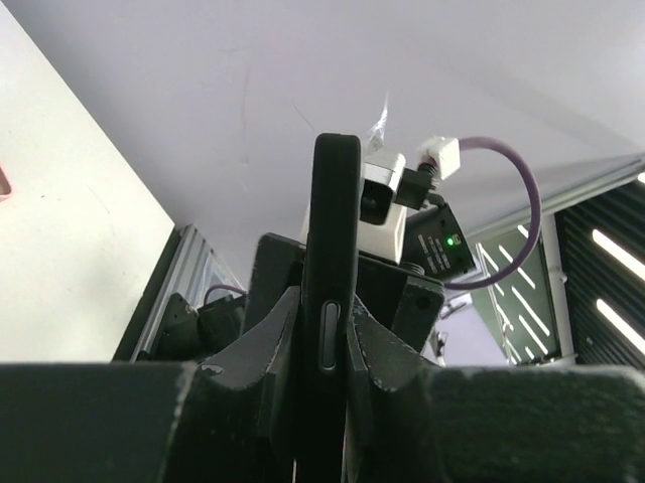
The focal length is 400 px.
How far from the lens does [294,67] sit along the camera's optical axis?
0.67 m

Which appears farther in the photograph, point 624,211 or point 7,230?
point 624,211

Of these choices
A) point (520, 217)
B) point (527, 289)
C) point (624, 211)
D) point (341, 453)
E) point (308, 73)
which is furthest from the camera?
point (527, 289)

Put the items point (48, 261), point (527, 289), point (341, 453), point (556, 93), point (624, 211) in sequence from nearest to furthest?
point (341, 453) < point (48, 261) < point (556, 93) < point (624, 211) < point (527, 289)

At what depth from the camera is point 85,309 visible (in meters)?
0.47

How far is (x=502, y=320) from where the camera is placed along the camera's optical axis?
166.45 inches

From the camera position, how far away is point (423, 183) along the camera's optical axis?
209mm

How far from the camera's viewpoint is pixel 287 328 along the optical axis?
0.327 feet

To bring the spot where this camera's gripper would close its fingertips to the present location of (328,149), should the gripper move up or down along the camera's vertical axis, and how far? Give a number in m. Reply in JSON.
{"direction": "up", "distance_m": 0.043}

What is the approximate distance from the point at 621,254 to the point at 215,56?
346.4cm

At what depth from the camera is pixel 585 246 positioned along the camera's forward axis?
355.8 cm

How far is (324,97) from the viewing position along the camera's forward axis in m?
0.70

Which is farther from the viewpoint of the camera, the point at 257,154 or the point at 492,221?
the point at 492,221

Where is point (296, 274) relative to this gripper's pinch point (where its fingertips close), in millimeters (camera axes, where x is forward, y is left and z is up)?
(64, 14, 3)

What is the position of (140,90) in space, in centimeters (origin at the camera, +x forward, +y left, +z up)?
(66.5, 31.3, 26.8)

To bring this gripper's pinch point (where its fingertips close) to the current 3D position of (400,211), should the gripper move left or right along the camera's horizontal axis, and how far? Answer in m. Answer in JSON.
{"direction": "right", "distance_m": 0.045}

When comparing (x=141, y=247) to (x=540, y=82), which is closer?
(x=141, y=247)

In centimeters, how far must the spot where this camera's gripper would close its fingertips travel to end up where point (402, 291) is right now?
8.0

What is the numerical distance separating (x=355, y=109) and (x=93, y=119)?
44.7 centimetres

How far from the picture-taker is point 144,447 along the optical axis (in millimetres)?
30

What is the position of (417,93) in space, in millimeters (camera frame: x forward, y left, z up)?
(706, -166, 277)

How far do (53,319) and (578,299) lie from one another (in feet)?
15.70

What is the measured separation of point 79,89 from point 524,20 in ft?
2.44

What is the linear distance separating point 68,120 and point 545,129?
32.66 inches

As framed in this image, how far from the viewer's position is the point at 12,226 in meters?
0.42

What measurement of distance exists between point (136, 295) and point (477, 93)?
66.7 centimetres

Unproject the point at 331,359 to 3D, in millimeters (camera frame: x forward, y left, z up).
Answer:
(102, -2, -29)
